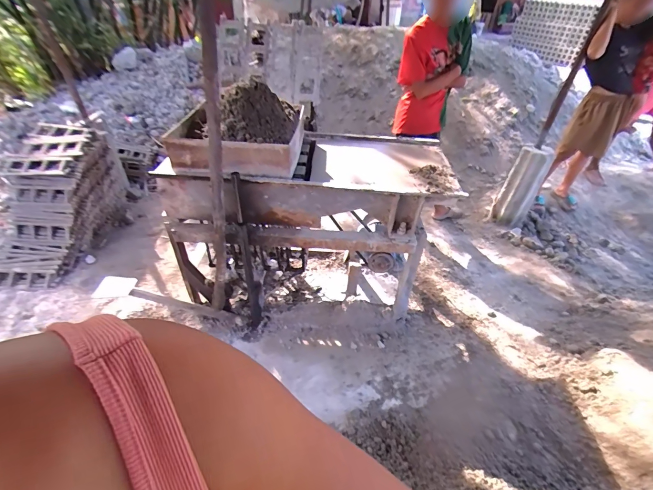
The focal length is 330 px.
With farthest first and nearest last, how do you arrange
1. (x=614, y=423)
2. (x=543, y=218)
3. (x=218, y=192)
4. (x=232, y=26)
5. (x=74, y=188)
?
(x=543, y=218) > (x=74, y=188) > (x=232, y=26) > (x=614, y=423) > (x=218, y=192)

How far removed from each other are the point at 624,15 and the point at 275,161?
2.060m

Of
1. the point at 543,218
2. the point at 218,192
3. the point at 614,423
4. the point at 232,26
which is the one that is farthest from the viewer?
the point at 543,218

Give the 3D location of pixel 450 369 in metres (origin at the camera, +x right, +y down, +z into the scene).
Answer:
(0.625, 0.628, 1.655)

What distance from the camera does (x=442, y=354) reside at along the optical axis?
168.9 cm

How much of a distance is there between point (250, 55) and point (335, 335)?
1.549m

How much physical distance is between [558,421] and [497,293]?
74.2 cm

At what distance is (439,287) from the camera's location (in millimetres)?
2032

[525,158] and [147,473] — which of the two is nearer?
[147,473]

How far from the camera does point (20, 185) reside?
2.055 meters

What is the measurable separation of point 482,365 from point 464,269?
694 mm

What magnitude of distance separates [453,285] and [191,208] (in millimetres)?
1558

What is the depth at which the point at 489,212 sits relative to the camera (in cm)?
256.8

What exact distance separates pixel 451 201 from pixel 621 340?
3.848 feet

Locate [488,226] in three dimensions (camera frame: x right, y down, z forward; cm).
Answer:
(124.2, -14.4, 251.6)

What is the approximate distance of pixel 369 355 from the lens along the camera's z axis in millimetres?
1631

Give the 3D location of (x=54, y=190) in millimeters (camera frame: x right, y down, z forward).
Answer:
(-1653, -328, 1995)

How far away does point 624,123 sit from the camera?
2092mm

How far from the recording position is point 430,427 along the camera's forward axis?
4.421ft

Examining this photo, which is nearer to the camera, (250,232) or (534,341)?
(250,232)

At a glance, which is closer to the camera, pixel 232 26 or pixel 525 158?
pixel 232 26

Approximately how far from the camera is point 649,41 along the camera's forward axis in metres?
1.828

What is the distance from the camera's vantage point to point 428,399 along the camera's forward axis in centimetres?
148.7
